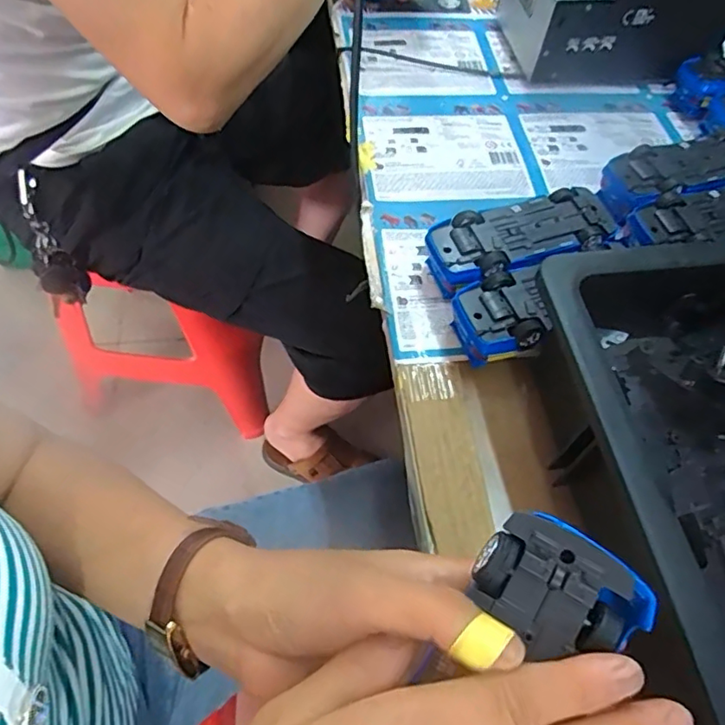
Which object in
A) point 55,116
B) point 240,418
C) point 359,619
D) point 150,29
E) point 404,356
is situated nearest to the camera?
point 359,619

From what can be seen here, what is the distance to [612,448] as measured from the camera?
247 mm

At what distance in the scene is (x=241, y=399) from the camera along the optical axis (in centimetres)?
100.2

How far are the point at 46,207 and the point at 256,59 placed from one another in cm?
31.7

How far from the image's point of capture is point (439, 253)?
0.38m

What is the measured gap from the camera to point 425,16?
0.60m

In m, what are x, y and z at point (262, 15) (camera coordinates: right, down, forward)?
(-0.081, -0.280, 0.449)

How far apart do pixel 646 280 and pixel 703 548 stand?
0.14 metres

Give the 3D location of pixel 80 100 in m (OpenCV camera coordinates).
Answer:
(-0.292, -0.270, 0.574)

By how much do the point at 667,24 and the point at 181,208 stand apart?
0.52m

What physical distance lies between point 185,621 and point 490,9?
0.66m

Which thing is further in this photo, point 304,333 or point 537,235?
point 304,333

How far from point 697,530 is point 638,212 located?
258 millimetres

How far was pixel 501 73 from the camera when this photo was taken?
1.813 feet

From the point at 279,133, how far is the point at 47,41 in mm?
382

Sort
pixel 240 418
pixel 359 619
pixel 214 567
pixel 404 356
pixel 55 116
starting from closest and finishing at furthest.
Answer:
pixel 359 619
pixel 214 567
pixel 404 356
pixel 55 116
pixel 240 418

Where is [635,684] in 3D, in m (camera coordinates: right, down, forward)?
(0.085, 0.100, 0.173)

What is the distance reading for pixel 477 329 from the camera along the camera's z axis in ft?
1.14

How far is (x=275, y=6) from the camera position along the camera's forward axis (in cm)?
44.9

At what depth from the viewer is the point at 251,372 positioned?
0.97 meters

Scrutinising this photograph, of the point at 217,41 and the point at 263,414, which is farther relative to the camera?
the point at 263,414

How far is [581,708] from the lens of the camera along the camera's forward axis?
17.0 centimetres
